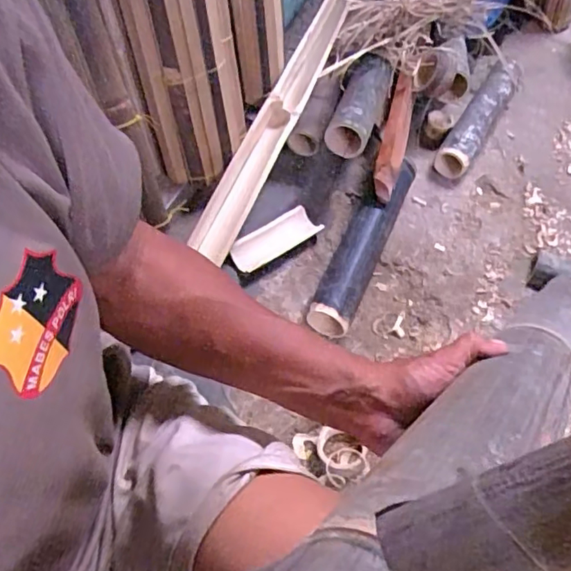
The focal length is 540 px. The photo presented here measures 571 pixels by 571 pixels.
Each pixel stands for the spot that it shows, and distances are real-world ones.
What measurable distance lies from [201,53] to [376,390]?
0.569 m

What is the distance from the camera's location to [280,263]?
0.916 metres

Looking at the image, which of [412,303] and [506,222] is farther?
[506,222]

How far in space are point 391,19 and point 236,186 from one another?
433 millimetres

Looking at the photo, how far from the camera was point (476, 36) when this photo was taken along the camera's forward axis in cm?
122.0

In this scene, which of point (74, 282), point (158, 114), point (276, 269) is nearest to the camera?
point (74, 282)

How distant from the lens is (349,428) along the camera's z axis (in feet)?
1.447

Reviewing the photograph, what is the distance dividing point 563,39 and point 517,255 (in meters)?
0.779

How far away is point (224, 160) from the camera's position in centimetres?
90.3

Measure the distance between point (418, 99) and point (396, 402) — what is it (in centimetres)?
80.1

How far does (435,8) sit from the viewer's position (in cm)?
102.5

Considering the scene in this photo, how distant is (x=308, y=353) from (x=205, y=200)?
0.557 meters

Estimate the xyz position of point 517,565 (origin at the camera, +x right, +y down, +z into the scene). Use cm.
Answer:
(6.9, 8.3, 17.0)

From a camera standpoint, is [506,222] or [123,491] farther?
[506,222]

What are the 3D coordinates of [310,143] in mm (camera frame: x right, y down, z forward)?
(46, -266, 988)

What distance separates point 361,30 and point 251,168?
35.2cm

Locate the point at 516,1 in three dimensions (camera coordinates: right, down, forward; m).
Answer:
(0.527, -0.648, 1.187)

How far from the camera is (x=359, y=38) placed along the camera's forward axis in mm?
1022

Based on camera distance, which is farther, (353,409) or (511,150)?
(511,150)

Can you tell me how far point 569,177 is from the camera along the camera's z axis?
3.566 ft

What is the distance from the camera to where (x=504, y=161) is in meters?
1.112

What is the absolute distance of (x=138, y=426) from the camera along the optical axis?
44.4 centimetres

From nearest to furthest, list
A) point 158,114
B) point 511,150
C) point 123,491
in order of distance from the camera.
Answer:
point 123,491
point 158,114
point 511,150
